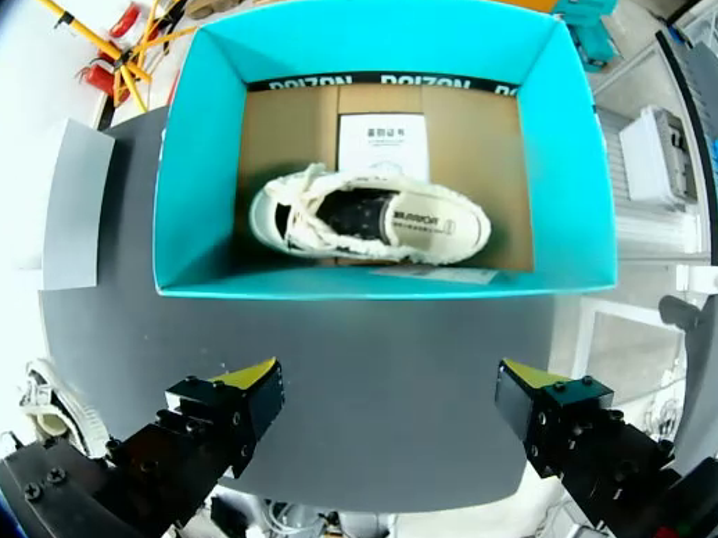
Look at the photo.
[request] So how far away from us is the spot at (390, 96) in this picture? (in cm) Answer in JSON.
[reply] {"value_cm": 33.7}
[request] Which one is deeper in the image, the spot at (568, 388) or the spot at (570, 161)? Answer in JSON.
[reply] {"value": "spot at (570, 161)"}
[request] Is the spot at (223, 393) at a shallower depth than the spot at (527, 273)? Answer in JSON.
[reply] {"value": true}
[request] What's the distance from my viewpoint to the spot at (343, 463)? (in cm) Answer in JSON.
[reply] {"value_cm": 36.4}
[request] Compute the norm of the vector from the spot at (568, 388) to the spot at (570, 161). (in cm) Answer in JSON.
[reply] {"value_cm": 25.8}
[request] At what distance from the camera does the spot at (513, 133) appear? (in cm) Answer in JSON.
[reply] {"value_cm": 32.0}
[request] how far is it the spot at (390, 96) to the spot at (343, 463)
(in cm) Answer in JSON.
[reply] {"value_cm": 51.9}
